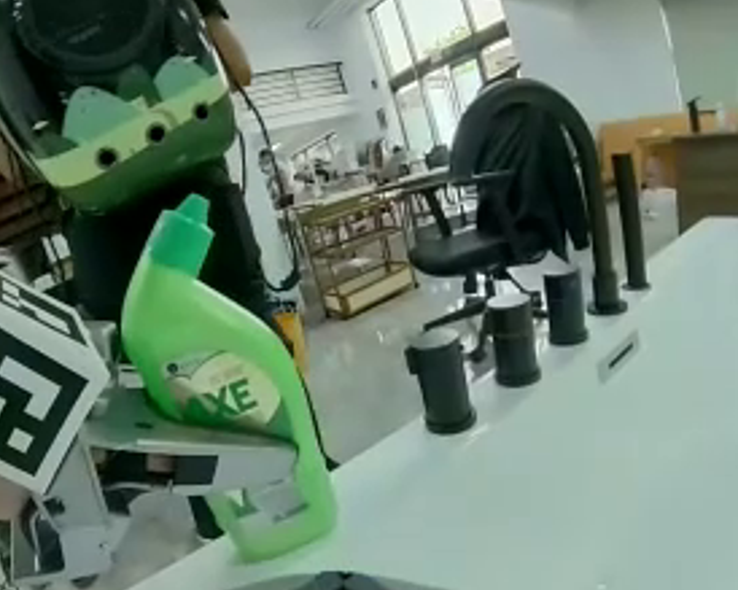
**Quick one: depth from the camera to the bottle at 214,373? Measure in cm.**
20.5 cm.

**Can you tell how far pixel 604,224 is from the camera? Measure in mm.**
465 mm.

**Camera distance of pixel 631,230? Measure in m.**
0.524 m.

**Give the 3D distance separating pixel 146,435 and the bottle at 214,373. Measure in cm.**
5.0 cm.

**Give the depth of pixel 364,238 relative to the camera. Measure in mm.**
2905 mm.

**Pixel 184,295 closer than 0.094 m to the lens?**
No.

